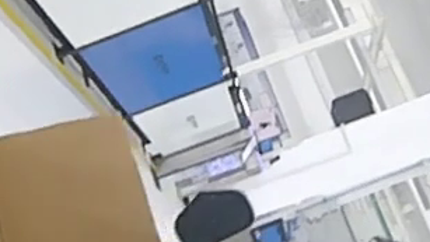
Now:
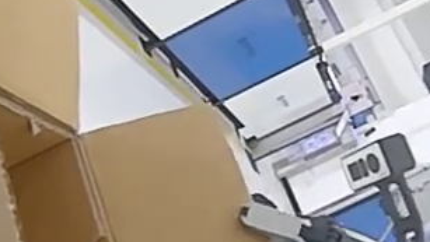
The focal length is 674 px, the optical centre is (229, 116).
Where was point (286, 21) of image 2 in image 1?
[203, 42]
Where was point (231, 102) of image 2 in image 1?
[140, 118]
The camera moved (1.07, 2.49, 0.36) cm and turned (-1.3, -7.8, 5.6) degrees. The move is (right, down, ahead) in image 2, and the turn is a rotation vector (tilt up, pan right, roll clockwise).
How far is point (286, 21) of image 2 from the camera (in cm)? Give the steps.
In image 1: (203, 42)
Lens distortion: small
Without the rotation = (203, 42) rotated by (1.3, 7.8, -5.6) degrees = (287, 25)
Disparity in y = 25 - 21 = 4 px, too small to triangulate
Estimated depth: about 472.2 cm
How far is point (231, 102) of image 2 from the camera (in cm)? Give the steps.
In image 1: (140, 118)
Lens distortion: small
Without the rotation = (140, 118) rotated by (1.3, 7.8, -5.6) degrees = (232, 107)
Disparity in y = 107 - 102 = 5 px, too small to triangulate
Estimated depth: about 552.5 cm
